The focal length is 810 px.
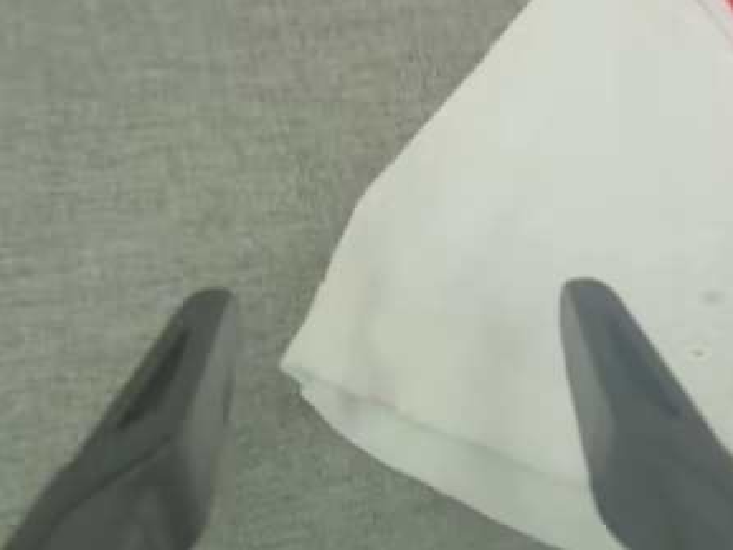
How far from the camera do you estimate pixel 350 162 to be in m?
0.161

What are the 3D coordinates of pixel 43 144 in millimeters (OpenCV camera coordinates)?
(-61, -25, 159)

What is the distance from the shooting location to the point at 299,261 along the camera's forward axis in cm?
15.7

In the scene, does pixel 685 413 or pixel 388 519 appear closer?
pixel 685 413

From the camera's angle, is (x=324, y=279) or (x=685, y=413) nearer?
(x=685, y=413)

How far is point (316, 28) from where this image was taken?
0.548ft

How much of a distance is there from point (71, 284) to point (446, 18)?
0.092 meters

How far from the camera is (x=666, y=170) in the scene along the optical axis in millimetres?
160

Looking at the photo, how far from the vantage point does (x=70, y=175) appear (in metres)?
0.158

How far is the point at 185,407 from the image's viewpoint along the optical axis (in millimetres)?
83

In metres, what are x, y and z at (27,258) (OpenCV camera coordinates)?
(-0.062, -0.003, 0.155)

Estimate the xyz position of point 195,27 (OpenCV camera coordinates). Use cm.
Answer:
(-3.5, -5.0, 16.6)

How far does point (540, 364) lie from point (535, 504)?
2.7 centimetres

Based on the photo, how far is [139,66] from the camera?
0.536ft

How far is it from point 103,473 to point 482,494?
9.3 cm

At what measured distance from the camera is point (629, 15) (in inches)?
6.57

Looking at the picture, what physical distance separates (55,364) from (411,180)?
2.91 inches

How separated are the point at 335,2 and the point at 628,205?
0.074 m

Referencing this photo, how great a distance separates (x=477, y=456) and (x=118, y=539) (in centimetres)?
9.4

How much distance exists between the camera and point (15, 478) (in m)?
0.149
